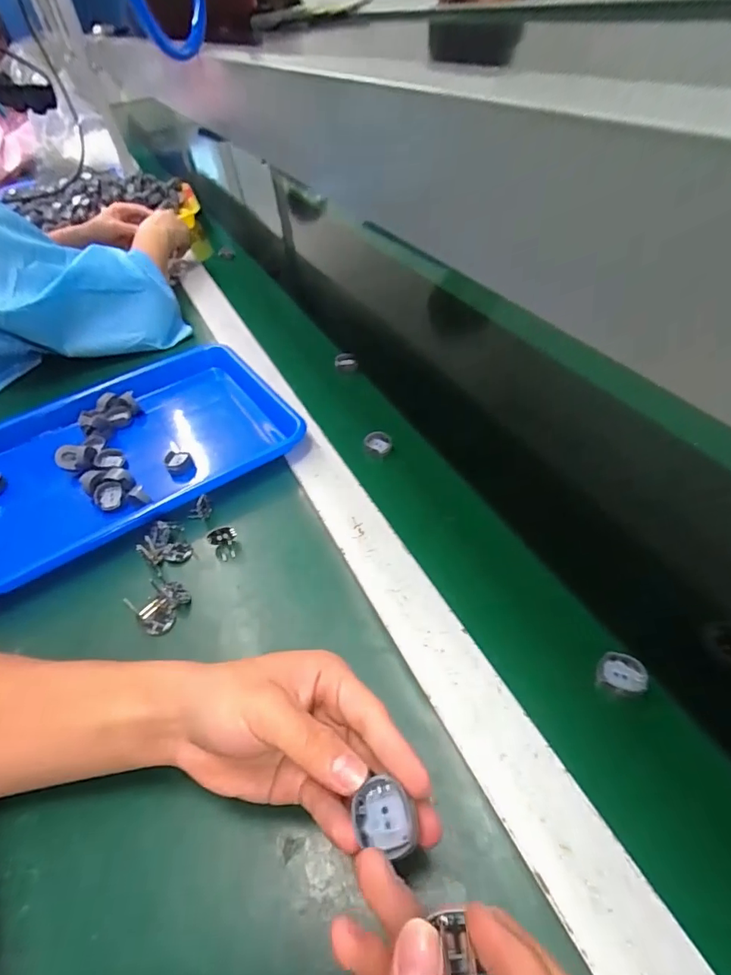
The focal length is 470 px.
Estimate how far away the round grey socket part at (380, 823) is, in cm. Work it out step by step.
Endpoints: (389, 776), (389, 861)
Actual size ~ 3.6 cm
Size in pixels = 861 - 776 = 85 px
Depth = focal length * actual size / size in pixels = 470 * 3.6 / 85 = 19.9 cm
